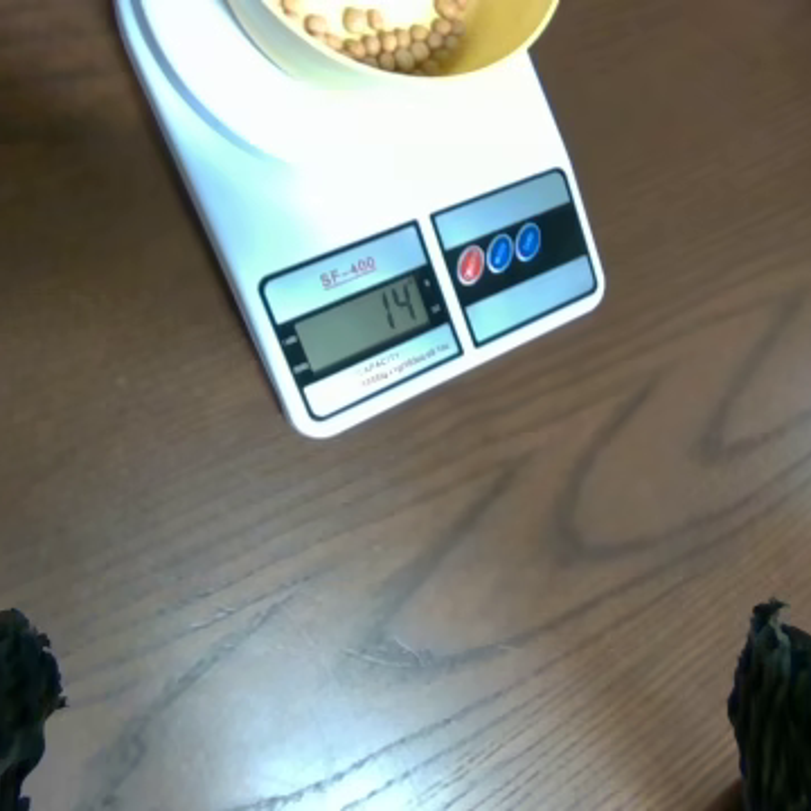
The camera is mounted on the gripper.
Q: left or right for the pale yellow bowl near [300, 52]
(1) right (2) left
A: (2)
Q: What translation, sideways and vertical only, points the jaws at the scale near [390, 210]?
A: Left 0.4 centimetres, up 1.7 centimetres
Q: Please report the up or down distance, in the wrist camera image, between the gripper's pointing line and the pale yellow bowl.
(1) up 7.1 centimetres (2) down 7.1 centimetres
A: (1)
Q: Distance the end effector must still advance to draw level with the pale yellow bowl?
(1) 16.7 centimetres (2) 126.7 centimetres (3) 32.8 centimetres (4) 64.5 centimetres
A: (1)
